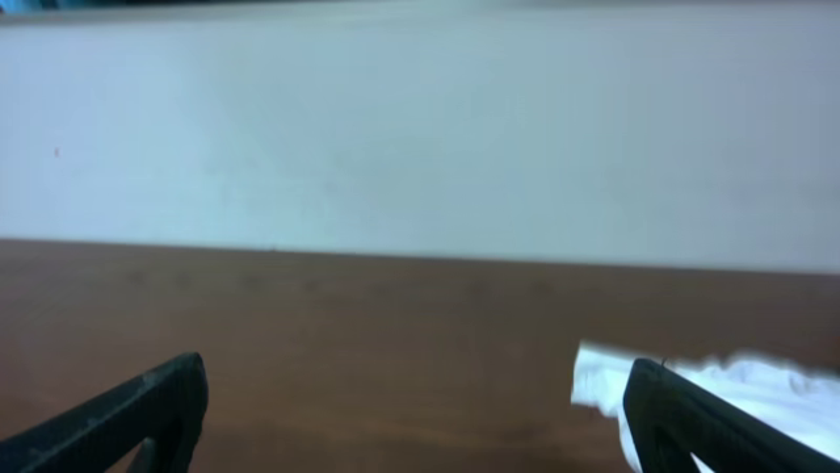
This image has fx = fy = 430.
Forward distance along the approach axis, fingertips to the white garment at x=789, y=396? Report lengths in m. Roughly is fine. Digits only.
0.20
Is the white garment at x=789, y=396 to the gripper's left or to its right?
right
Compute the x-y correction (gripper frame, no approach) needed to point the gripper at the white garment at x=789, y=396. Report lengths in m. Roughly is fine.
right 0.32, down 0.21
